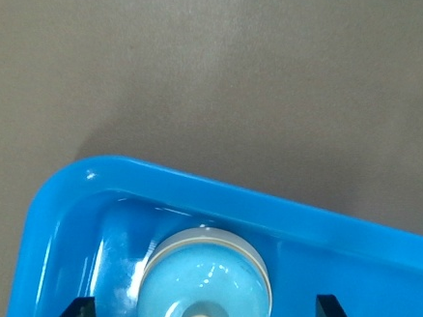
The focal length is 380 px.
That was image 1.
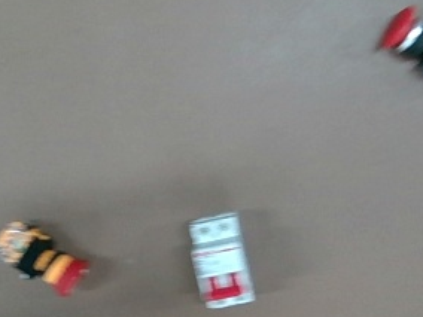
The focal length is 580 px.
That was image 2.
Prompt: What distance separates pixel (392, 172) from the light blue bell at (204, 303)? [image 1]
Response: Just about 11.0 cm.

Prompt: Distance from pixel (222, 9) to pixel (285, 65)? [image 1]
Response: approx 3.8 cm

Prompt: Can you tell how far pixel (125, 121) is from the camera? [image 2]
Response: About 52.3 cm.

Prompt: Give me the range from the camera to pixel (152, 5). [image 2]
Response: 51.3 cm.

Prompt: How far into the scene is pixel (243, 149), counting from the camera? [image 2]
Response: Around 52.0 cm.

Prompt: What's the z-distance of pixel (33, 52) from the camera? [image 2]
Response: I'd say 52.2 cm.

